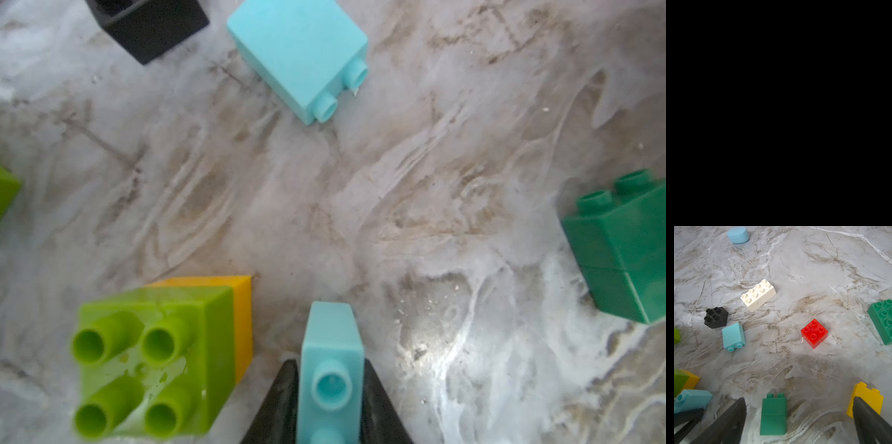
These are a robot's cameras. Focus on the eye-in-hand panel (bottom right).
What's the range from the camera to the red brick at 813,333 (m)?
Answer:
It's roughly 0.188 m from the lens.
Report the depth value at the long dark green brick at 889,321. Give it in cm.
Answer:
Looks like 16.2 cm.
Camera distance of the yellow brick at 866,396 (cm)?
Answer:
I'd estimate 13.9 cm.
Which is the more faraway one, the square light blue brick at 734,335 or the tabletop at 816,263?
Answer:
I think the tabletop.
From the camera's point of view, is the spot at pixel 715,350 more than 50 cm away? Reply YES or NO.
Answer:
NO.
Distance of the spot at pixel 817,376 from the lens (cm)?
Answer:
About 17.8 cm.
